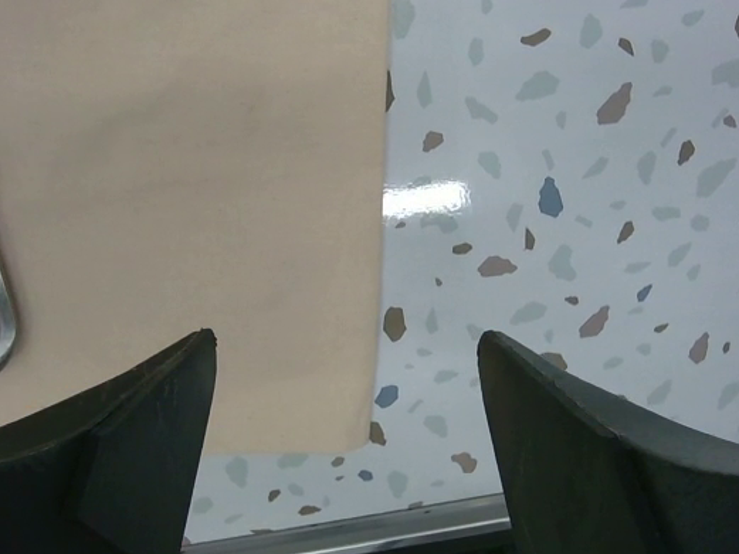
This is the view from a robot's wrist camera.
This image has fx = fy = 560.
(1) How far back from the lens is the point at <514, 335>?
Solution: 31.5 cm
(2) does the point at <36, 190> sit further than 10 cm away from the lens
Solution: yes
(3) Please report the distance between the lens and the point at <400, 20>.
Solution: 24.3 cm
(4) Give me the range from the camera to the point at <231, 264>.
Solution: 27.0 cm
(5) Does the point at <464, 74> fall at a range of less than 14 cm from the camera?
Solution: no
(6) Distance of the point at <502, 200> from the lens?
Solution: 28.3 cm
